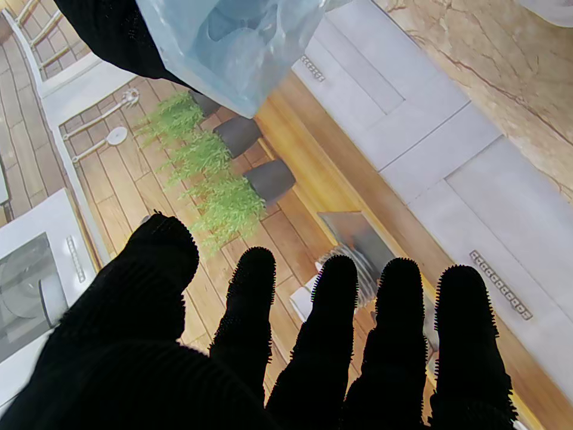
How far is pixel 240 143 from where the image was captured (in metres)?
0.426

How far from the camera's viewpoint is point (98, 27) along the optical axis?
0.138m

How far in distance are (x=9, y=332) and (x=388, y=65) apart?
0.546 meters

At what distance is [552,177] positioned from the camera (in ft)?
0.944

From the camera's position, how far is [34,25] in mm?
598

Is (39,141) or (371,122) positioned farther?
(39,141)

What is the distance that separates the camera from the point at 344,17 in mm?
421

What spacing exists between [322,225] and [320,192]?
4.0 centimetres

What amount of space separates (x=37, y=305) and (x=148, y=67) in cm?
38.1

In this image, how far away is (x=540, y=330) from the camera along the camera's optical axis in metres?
0.291

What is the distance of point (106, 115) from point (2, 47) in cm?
32.0

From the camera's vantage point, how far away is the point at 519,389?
28.2 centimetres

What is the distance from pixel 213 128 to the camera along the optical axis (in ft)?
1.453

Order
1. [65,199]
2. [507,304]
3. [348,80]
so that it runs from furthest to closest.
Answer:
[65,199]
[348,80]
[507,304]

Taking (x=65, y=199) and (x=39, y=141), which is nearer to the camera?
(x=65, y=199)

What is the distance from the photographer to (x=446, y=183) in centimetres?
34.5

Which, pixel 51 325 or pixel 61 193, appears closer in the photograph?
pixel 51 325

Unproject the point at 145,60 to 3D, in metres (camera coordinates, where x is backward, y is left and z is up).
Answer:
(-0.144, 0.060, 0.066)

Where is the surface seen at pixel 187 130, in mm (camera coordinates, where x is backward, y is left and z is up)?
(-450, 133, 113)

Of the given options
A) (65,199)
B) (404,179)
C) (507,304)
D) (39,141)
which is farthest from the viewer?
(39,141)

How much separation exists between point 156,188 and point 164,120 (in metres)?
0.103

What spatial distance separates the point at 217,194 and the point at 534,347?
0.368m

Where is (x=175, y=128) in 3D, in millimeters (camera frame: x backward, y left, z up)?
(-456, 151, 118)
